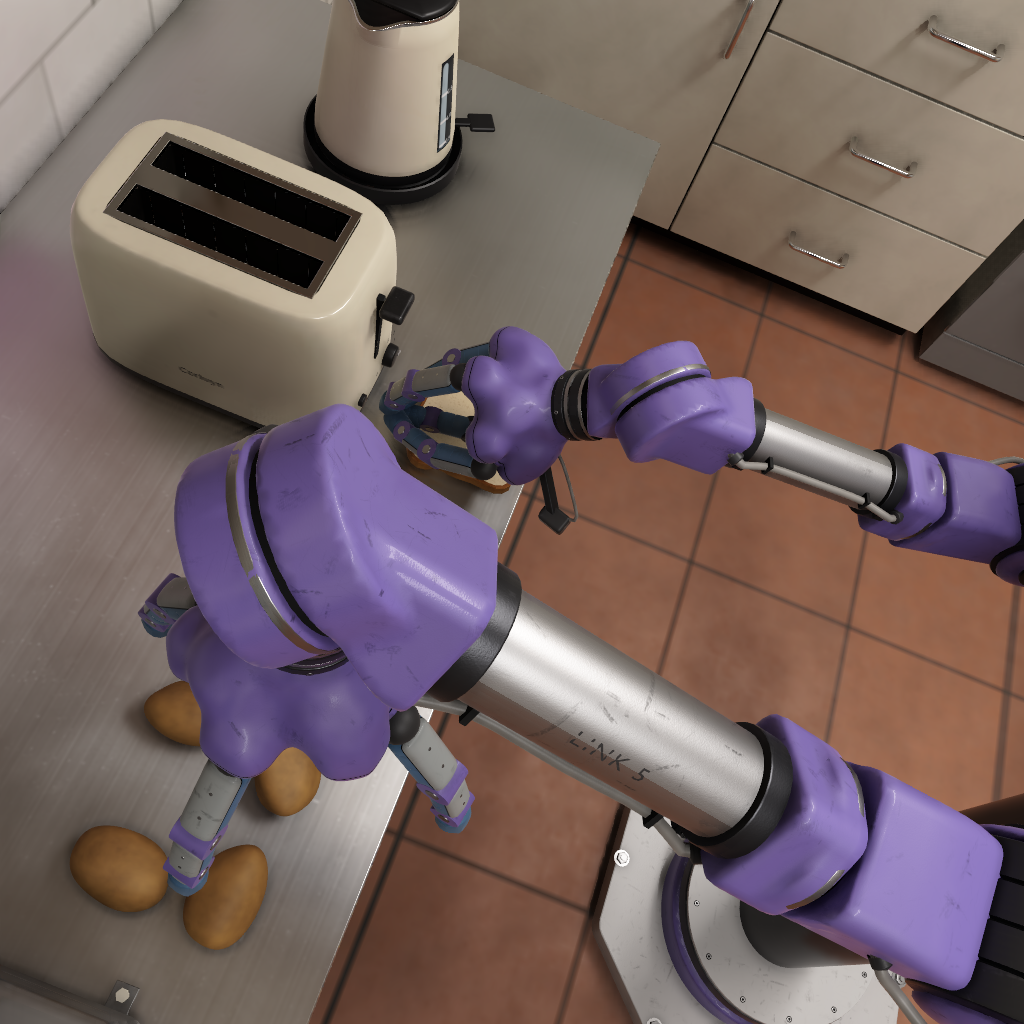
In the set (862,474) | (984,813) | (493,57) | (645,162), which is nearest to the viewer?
(862,474)

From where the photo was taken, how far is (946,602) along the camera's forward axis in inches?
77.86

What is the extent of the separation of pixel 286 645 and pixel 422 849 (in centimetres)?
132.0

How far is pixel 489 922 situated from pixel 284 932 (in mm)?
858

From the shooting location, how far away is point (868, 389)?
218.4 centimetres

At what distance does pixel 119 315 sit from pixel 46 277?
0.587 feet

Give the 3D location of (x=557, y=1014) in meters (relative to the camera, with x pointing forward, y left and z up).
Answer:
(1.508, -0.070, -0.773)

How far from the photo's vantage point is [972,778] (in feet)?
5.968

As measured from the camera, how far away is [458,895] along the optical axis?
5.103ft

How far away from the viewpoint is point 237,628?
1.128 ft

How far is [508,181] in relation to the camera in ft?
3.792

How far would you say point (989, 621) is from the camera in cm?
197.8

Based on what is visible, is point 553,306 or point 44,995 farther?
point 553,306

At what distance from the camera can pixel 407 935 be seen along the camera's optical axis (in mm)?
1516

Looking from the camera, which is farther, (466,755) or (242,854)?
(466,755)

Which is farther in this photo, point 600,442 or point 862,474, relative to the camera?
point 600,442

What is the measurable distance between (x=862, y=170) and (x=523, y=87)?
36.18 inches

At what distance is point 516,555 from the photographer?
1836 millimetres

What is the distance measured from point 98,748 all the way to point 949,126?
1.698 m

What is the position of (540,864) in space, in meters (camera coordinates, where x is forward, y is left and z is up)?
(1.601, -0.047, -0.575)

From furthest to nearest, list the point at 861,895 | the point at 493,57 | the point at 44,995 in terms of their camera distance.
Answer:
the point at 493,57 > the point at 44,995 > the point at 861,895

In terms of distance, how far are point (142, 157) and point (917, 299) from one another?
1.720 metres

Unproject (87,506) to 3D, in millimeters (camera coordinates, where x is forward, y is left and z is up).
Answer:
(883, 382, 5)
